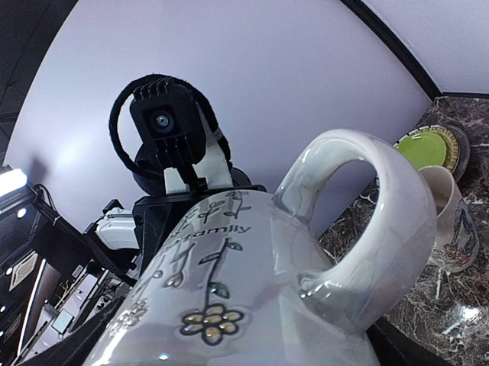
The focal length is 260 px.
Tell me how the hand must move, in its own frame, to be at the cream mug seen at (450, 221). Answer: 23.0 centimeters to the right, 4.3 centimeters down, 11.6 centimeters forward
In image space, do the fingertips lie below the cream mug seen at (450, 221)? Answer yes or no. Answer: yes
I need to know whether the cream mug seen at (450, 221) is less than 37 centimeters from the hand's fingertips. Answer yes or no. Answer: yes
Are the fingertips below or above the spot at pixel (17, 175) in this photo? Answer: below
